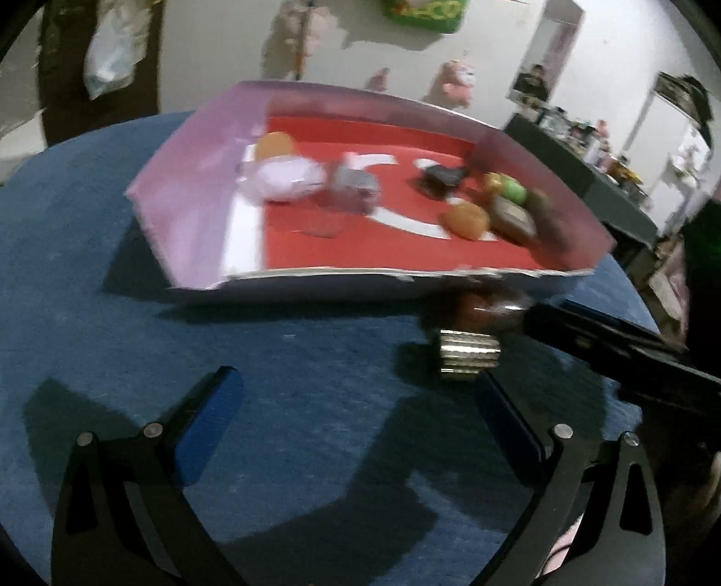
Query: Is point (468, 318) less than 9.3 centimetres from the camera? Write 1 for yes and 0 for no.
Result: 0
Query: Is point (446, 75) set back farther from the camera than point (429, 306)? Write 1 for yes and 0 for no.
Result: 1
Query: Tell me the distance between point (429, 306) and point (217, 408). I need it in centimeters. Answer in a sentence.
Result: The Euclidean distance from point (429, 306) to point (217, 408) measures 12.5 centimetres.
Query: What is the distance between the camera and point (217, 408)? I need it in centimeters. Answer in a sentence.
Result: Relative to the camera, point (217, 408) sits at a depth of 8.3 centimetres.
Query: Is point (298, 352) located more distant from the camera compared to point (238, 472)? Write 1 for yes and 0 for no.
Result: 1
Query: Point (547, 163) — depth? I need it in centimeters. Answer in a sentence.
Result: Looking through the camera, point (547, 163) is about 104.0 centimetres away.
